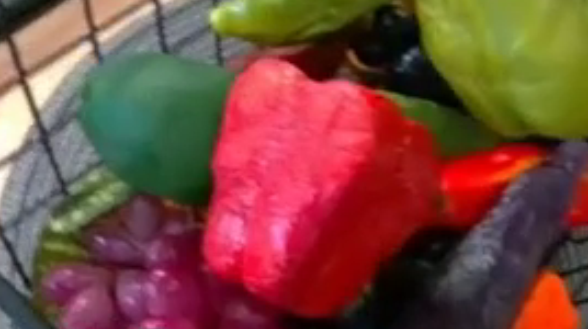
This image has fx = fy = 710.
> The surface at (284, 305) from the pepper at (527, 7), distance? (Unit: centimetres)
12.4cm
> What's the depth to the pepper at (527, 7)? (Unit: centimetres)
23.1cm
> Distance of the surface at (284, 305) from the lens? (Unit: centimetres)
21.0cm
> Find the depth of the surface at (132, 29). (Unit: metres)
0.372m
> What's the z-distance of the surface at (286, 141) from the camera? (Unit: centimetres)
20.5cm
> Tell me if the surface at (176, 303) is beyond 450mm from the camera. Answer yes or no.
no
